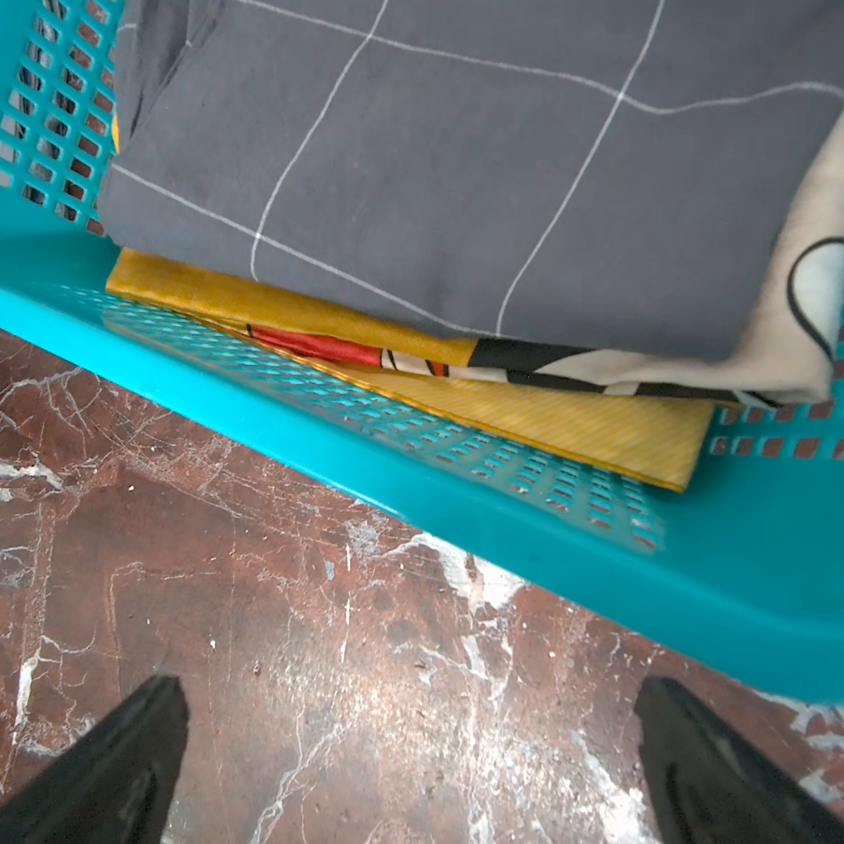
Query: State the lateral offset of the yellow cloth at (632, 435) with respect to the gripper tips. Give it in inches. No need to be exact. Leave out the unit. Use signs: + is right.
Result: 3
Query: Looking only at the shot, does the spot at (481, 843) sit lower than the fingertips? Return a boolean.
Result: True
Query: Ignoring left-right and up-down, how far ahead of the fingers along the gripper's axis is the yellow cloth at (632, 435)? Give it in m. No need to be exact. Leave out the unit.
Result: 0.08
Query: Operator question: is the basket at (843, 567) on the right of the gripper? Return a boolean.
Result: True
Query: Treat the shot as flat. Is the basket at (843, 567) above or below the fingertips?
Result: Above
